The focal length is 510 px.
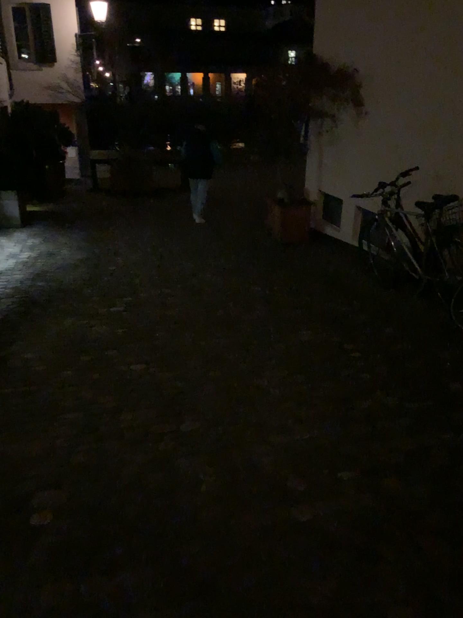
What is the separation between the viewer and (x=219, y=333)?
3824 millimetres

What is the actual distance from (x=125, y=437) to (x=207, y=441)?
1.30 ft

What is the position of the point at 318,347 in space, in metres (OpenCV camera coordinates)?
(0.62, 0.32, 3.60)

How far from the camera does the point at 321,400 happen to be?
285 cm

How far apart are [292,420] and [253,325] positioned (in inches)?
56.0

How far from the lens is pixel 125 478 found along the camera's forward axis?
2154 mm

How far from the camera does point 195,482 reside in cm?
213

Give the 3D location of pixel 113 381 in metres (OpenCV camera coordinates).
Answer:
(-0.69, 0.47, 3.02)

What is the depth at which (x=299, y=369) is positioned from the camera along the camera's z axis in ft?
10.6

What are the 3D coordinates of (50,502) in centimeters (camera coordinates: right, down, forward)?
(-70, 78, 200)

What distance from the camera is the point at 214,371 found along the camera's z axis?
317 centimetres

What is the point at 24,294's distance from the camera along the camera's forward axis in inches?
183

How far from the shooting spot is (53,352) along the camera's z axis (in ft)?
11.2

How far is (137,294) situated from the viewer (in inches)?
186

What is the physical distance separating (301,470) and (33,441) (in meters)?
1.24
